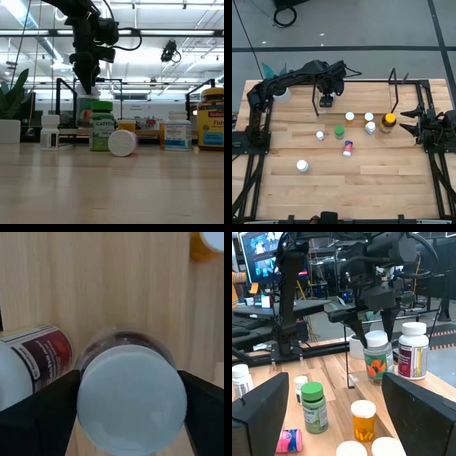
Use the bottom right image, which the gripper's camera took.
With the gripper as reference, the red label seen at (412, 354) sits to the right.
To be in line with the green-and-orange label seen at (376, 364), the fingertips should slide 0.12 meters right.
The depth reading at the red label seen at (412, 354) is 0.45 meters.
